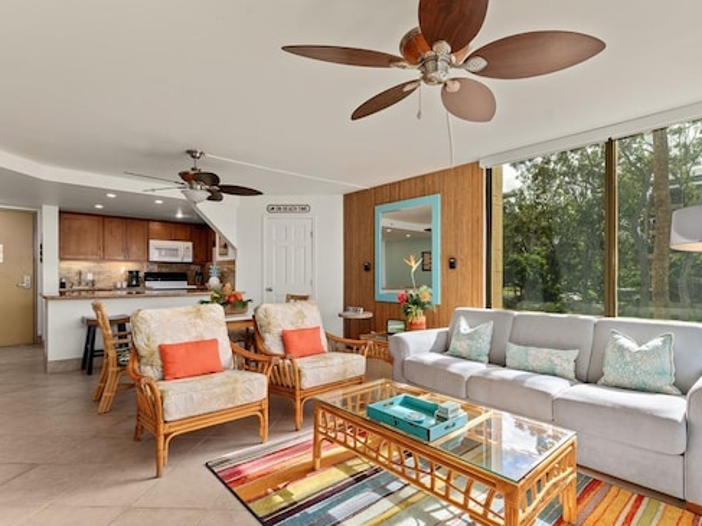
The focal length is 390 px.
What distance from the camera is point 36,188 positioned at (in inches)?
208

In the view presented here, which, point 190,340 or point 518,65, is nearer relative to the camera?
point 518,65

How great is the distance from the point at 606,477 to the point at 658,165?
2.59 m

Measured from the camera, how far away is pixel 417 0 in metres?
1.87

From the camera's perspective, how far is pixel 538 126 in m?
3.39

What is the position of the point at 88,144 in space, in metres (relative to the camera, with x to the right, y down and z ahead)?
(-2.55, -1.15, 4.09)

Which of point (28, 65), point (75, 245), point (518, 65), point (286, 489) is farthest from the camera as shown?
point (75, 245)

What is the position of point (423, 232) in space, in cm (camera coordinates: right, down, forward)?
(93, -38, 495)

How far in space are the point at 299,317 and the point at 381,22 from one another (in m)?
2.53

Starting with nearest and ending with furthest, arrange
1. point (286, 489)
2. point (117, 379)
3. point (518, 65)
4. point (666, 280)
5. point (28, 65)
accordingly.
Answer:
point (518, 65) → point (286, 489) → point (28, 65) → point (666, 280) → point (117, 379)

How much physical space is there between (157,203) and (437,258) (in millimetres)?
4388

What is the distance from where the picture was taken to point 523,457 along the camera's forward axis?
1.61 m

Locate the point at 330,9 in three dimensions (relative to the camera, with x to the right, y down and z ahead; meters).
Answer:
(-0.09, -1.23, 1.97)

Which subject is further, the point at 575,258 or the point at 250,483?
the point at 575,258

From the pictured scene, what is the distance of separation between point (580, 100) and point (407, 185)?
257 cm

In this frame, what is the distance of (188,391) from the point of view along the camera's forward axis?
8.38ft

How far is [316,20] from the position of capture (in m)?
2.06

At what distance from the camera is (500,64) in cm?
165

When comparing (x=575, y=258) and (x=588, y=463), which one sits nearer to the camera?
(x=588, y=463)

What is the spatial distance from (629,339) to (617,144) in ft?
6.10

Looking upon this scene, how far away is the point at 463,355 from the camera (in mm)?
3441

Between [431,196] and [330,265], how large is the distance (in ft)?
6.90

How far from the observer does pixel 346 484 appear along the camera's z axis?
2.18 meters
